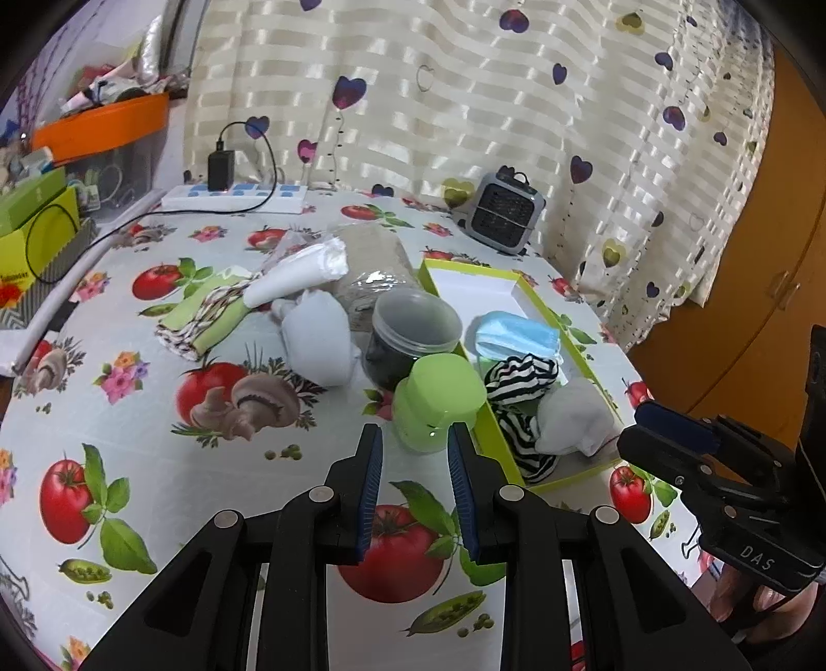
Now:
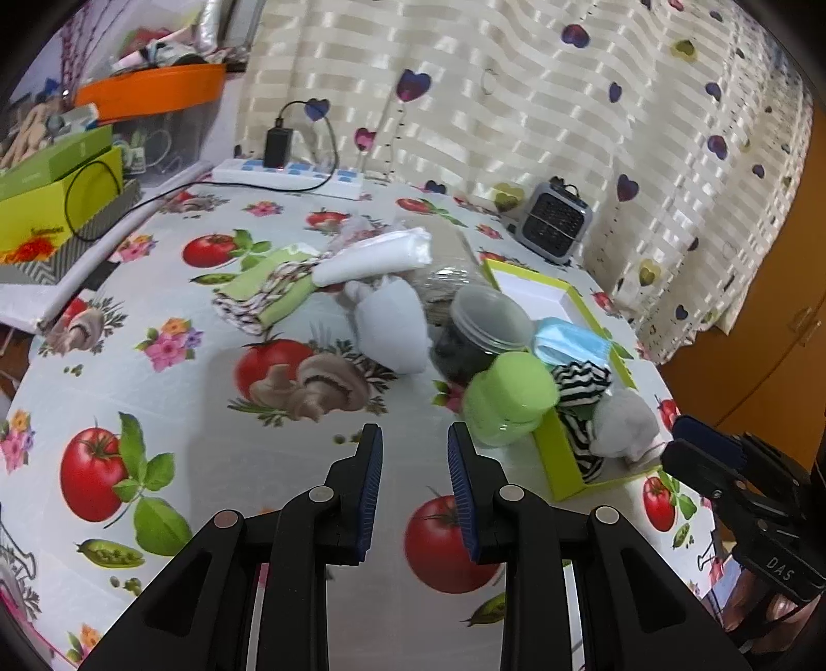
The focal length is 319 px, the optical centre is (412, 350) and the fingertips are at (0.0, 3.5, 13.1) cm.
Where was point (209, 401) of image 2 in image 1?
[157, 428]
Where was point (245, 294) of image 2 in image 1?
[180, 324]
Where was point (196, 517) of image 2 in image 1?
[150, 534]
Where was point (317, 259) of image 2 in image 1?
[248, 281]
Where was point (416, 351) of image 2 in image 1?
[339, 363]
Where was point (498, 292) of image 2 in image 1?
[426, 293]
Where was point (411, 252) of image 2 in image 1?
[323, 265]
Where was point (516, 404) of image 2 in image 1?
[437, 410]
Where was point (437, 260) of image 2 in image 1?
[356, 269]
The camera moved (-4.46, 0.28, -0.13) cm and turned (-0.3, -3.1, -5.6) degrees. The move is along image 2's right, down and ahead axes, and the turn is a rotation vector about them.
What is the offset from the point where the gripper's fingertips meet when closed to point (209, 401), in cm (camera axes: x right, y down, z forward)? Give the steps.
In image 1: (157, 428)
Lens distortion: too large to triangulate
Estimated depth ≈ 18.3 cm
Right of the camera ≈ -13.8 cm
Down from the camera ≈ 3.5 cm
From the fingertips = (right, down, depth) - fingertips = (-13.8, 3.5, 18.3) - (0.0, 3.5, 13.1) = (-13.8, 0.0, 5.2) cm
Would the fingertips close on that exact spot? no
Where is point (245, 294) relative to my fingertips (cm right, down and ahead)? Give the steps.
In image 1: (180, 324)
Lens distortion: too large to triangulate
Estimated depth ≈ 21.8 cm
Right of the camera ≈ -12.8 cm
Down from the camera ≈ -4.3 cm
From the fingertips = (right, down, depth) - fingertips = (-12.8, -4.3, 21.8) - (0.0, 3.5, 13.1) = (-12.8, -7.8, 8.7) cm
Would the fingertips close on that exact spot? no
